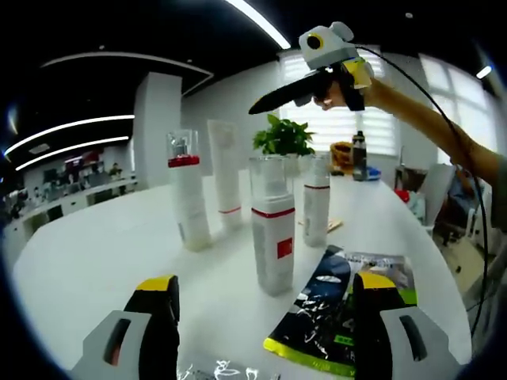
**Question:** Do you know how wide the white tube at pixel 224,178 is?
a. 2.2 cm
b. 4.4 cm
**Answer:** b.

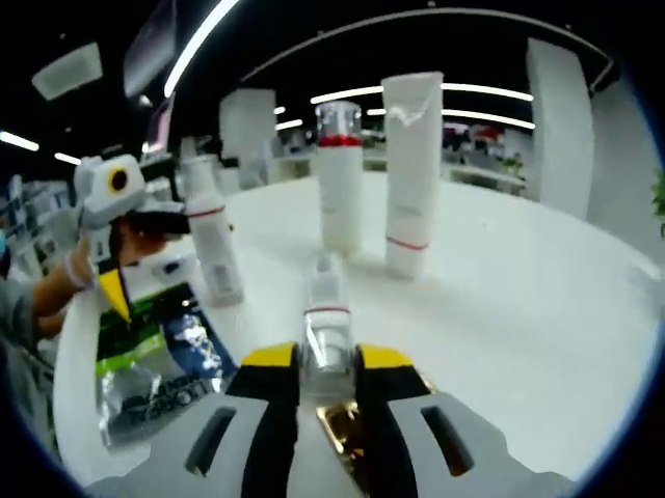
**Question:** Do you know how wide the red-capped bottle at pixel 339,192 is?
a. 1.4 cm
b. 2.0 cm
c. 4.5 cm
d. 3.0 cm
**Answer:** c.

